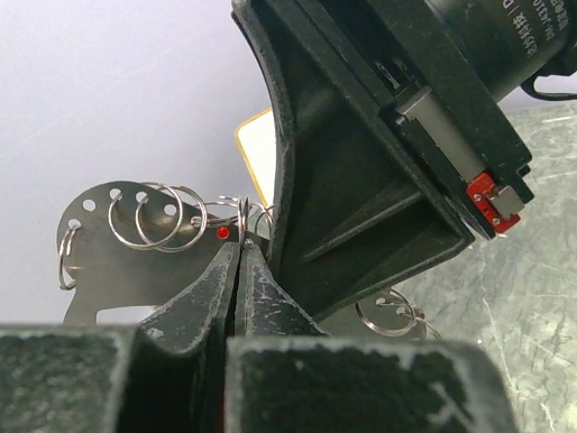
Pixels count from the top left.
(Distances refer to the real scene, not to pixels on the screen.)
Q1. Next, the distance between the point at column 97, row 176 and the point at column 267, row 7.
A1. 56.9 cm or so.

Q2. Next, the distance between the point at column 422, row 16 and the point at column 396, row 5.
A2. 0.7 cm or so.

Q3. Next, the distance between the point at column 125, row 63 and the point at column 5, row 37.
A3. 15.5 cm or so.

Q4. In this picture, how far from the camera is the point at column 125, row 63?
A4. The camera is 62.3 cm from the point at column 125, row 63.

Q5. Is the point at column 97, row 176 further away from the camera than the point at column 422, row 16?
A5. Yep.

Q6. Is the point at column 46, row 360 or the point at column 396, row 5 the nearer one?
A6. the point at column 46, row 360

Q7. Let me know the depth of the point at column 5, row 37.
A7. Its depth is about 52.2 cm.

